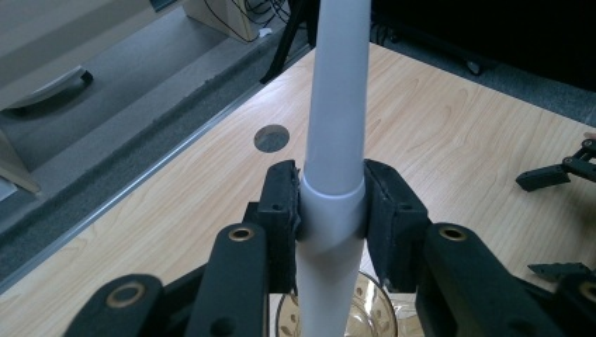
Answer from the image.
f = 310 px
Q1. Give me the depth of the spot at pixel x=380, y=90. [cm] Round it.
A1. 44 cm or so.

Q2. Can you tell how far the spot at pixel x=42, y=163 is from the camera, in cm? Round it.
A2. About 127 cm from the camera.

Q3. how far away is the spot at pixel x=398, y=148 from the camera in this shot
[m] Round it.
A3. It's roughly 0.38 m from the lens.

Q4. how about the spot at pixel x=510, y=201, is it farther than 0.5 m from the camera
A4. No

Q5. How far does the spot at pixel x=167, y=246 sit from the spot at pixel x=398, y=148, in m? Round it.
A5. My estimate is 0.30 m.

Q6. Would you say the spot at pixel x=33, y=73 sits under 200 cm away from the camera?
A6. Yes

